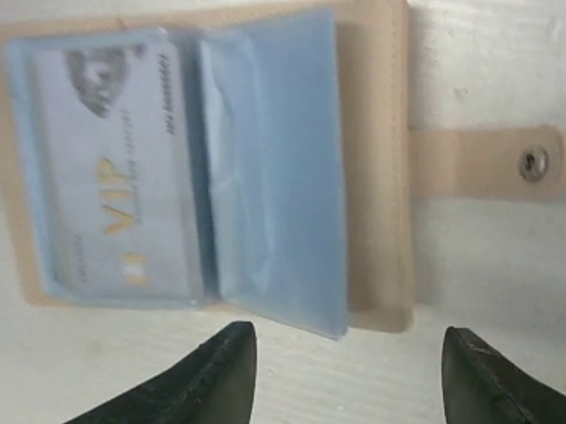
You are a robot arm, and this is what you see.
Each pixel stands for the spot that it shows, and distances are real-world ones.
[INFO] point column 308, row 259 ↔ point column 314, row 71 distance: 6.2 cm.
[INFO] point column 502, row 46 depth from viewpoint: 18.7 cm.
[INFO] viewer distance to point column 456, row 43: 19.1 cm.
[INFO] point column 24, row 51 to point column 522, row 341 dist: 20.5 cm.
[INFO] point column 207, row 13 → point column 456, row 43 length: 8.3 cm.
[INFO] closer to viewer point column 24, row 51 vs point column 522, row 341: Point column 522, row 341.
